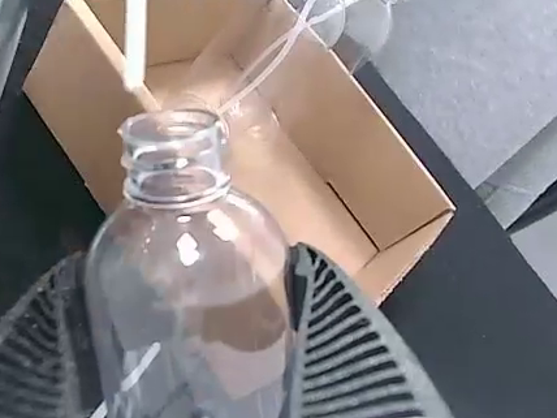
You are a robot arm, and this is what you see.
[request] Camera-to-bottle at (188, 317) range? I need it in centimetres. Format: JSON
[reply] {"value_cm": 10.6}
[request] From where this photo was taken, how far away is the spot at (493, 223)? I need it in centimetres. Format: JSON
[reply] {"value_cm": 42.9}
[request] camera to the spot at (397, 51) distance pls
I need it in centimetres. Format: JSON
[reply] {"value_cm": 49.5}
[request] Looking at this photo, what's the depth of the spot at (221, 300)? I need it in centimetres. Format: JSON
[reply] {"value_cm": 10.7}
